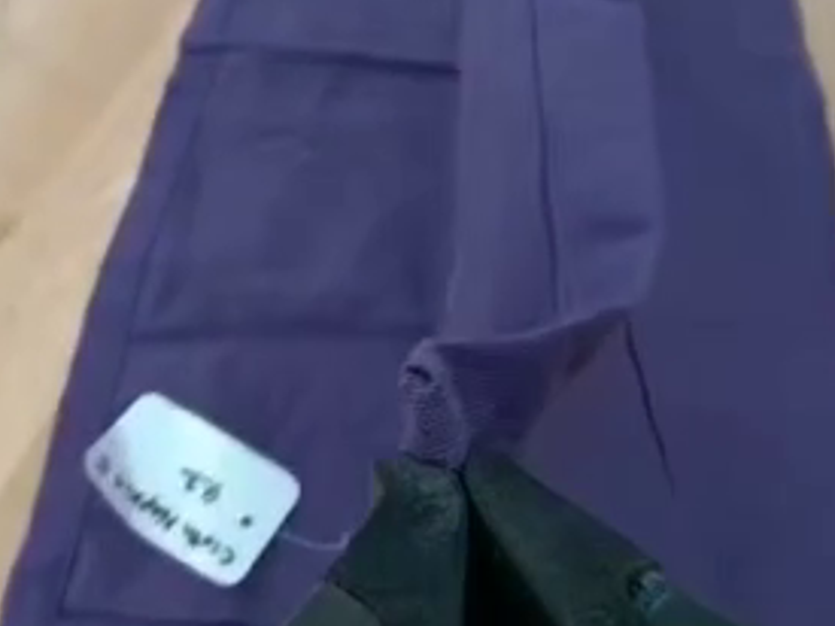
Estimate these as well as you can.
> Width across the small white tag located at column 189, row 490, please.
37 mm
> Tell me the distance between the camera and the small white tag located at column 189, row 490.
265 mm
